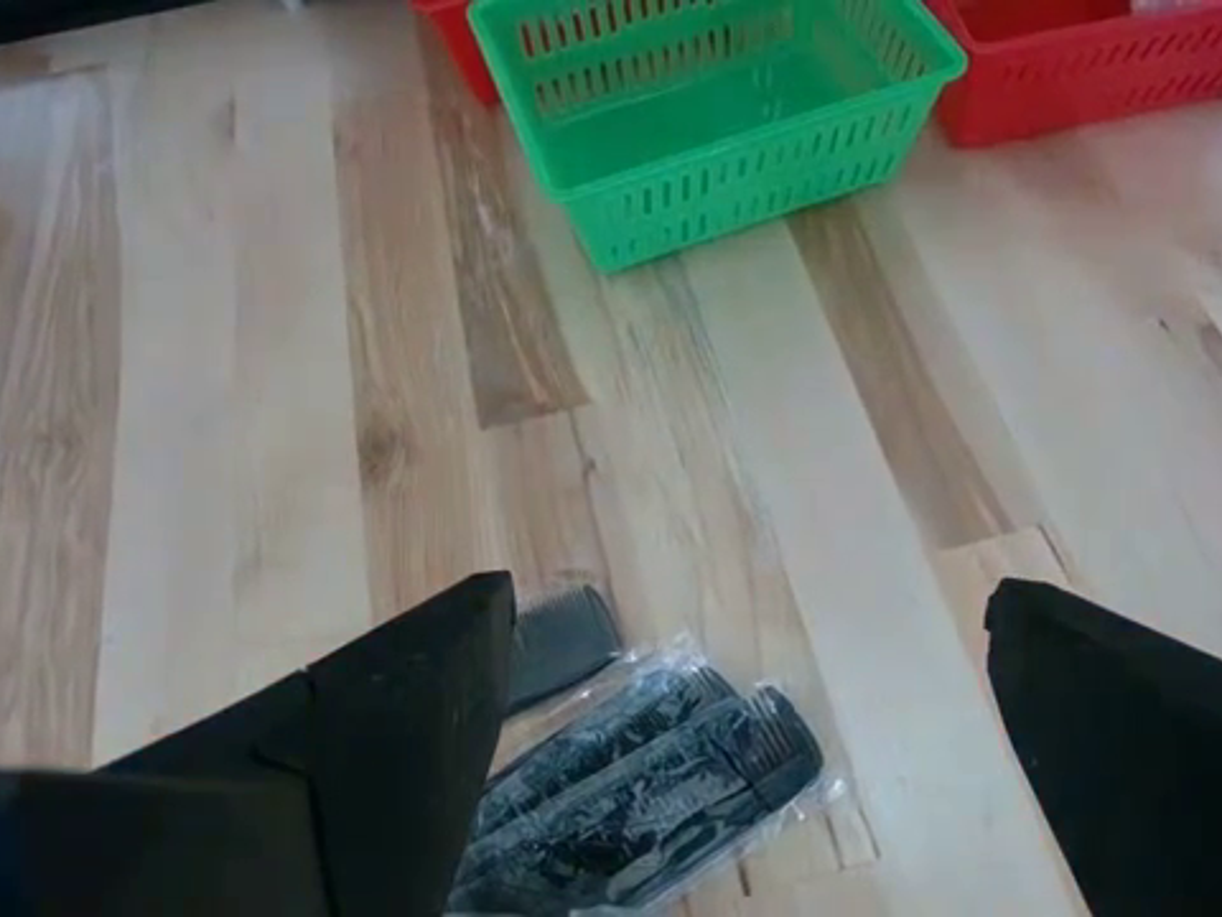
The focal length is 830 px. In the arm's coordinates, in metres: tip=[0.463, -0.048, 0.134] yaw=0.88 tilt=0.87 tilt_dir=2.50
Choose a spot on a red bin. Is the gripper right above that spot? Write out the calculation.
Red bin: at (1083, 62)
Going straight down, the gripper lands at: (743, 772)
Offset right in the picture ≈ 0.134 m
Offset up in the picture ≈ 0.238 m
Picture right, in the arm's axes = (cos(yaw), sin(yaw)) = (cos(0.88), sin(0.88)) = (0.637, 0.771)
Picture up, in the arm's axes = (-sin(yaw), cos(yaw)) = (-0.771, 0.637)
Move = offset right × picture right + offset up × picture up = 0.134 × (0.637, 0.771) + 0.238 × (-0.771, 0.637) = (-0.098, 0.255) m
Goal = tip + move = (0.463, -0.048) + (-0.098, 0.255) = (0.365, 0.207) m
Distance to move = √((-0.098)² + 0.255²) = 0.273 m
Lined up (within 0.02 m)? 0.273 ≥ 0.02, so no
